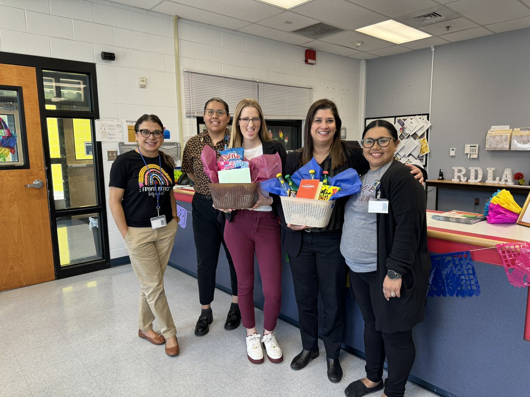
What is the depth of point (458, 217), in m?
2.109
